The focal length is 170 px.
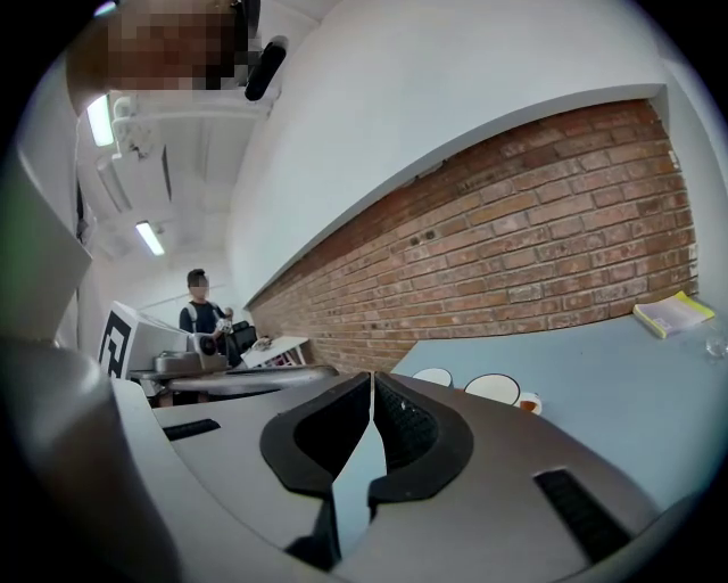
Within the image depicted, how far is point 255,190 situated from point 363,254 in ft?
4.630

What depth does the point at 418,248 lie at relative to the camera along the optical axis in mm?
672

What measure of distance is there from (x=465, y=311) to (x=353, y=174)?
2.278 feet

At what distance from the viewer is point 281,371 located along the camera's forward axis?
9.1 cm

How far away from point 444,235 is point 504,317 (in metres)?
0.367

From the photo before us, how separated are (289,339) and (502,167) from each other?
6.811 ft

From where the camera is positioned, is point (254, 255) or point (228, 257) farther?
point (228, 257)

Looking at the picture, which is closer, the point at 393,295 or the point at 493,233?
the point at 493,233

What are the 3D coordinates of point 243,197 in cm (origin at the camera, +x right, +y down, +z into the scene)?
(-152.5, -109.4, 164.0)

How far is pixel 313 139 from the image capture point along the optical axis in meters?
0.701

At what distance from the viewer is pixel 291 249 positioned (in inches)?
42.45

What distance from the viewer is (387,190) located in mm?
617

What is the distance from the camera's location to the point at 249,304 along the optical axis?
118.42 inches

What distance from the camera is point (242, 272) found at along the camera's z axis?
2.354 metres

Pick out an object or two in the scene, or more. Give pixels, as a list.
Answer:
- person (203, 303)

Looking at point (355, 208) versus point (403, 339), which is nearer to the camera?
point (355, 208)

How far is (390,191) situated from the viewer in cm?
67.6

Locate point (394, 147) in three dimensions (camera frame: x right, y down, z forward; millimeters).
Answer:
(75, -473, 479)
